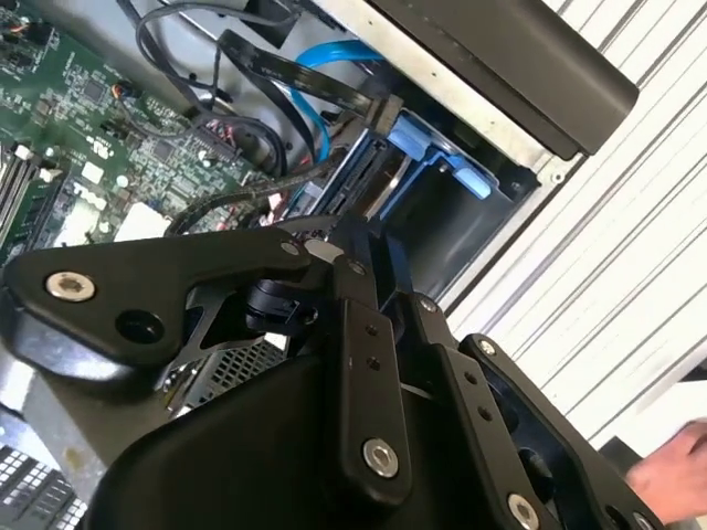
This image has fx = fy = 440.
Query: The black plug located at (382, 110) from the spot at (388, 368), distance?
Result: I get 95 millimeters.
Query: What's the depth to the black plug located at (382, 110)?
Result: It's 147 millimeters away.
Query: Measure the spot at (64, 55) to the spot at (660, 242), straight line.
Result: It comes to 459 millimeters.
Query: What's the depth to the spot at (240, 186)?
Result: 319 millimeters, roughly.
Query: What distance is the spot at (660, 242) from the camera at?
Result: Depth: 343 millimeters.
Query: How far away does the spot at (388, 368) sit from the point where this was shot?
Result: Looks like 85 millimeters.
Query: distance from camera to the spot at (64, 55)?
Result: Depth: 294 millimeters.
